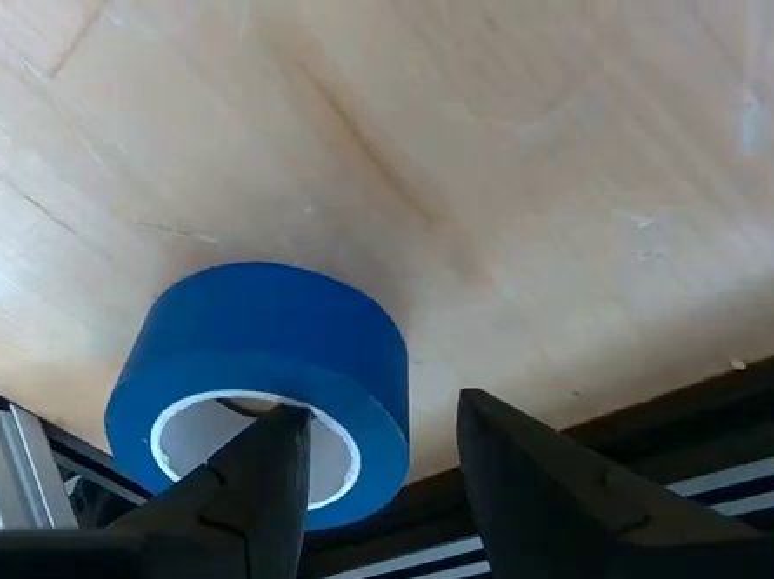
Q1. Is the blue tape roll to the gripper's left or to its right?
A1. Left.

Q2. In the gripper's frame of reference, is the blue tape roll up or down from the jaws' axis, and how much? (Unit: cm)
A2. Up: 2.0 cm.

